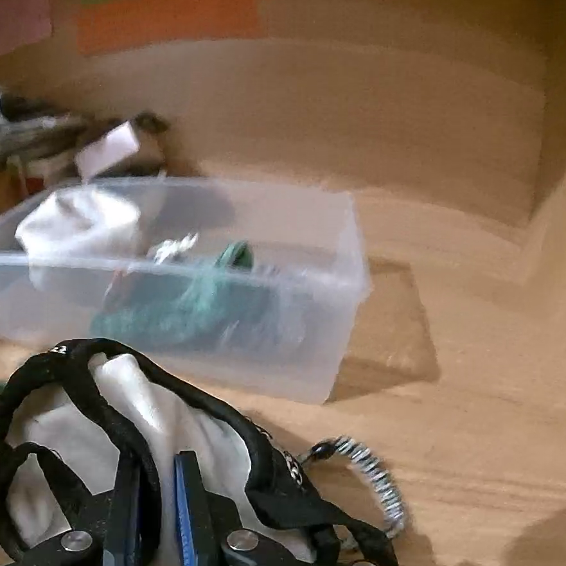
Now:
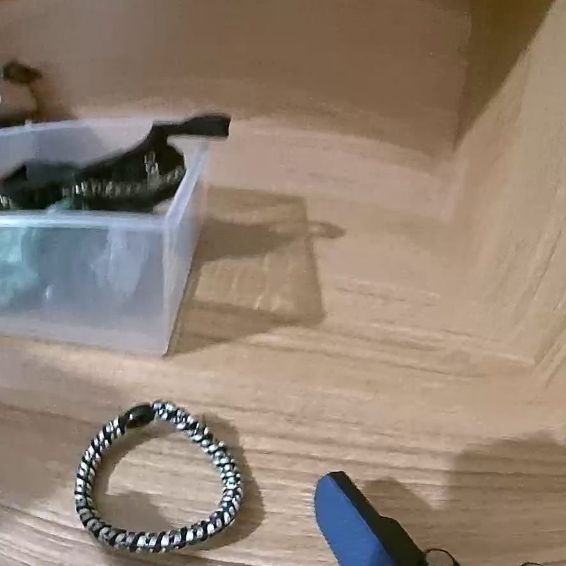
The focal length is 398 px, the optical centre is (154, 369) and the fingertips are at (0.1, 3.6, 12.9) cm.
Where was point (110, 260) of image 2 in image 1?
[279, 316]
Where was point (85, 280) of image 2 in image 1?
[255, 330]
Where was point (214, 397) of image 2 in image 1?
[369, 438]
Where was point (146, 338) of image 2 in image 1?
[308, 386]
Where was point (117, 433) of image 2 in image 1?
[307, 464]
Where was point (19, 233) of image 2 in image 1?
[207, 283]
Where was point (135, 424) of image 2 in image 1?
[319, 458]
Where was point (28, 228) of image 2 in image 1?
[217, 279]
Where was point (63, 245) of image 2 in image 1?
[239, 298]
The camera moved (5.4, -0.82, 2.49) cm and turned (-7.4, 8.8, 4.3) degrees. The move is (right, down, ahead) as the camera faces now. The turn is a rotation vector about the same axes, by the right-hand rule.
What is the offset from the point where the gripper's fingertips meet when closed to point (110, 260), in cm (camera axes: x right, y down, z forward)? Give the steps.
Same point in image 1: (279, 316)
Lens distortion: too large to triangulate
Estimated depth ≈ 14.4 cm
Right of the camera ≈ -1.7 cm
Down from the camera ≈ -4.1 cm
Offset = (right, down, depth) - fingertips = (-1.7, -4.1, 14.4) - (0.1, 3.6, 12.9) = (-1.8, -7.7, 1.5) cm
Between the fingers? no
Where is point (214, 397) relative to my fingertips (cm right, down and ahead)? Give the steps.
Same point in image 1: (369, 438)
Lens distortion: too large to triangulate
Estimated depth ≈ 16.4 cm
Right of the camera = (x - centre x) × depth / focal length = (214 - 154) × 16.4 / 398 = 2.5 cm
Down from the camera = (y - centre y) × depth / focal length = (397 - 369) × 16.4 / 398 = 1.2 cm
Offset = (right, down, depth) - fingertips = (2.5, 1.2, 16.4) - (0.1, 3.6, 12.9) = (2.4, -2.4, 3.5) cm
Between the fingers? no
